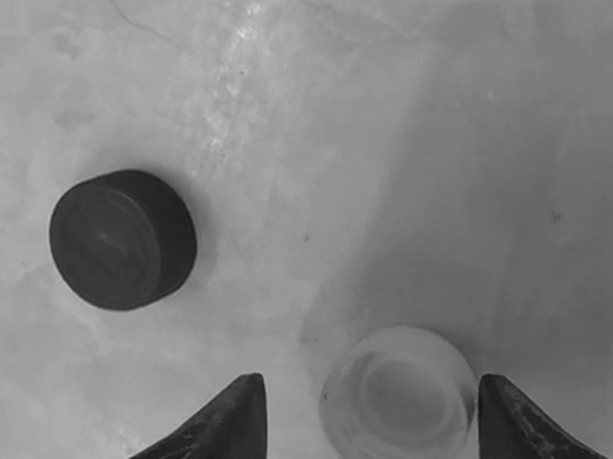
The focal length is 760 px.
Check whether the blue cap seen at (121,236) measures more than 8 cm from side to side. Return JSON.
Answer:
{"value": false}
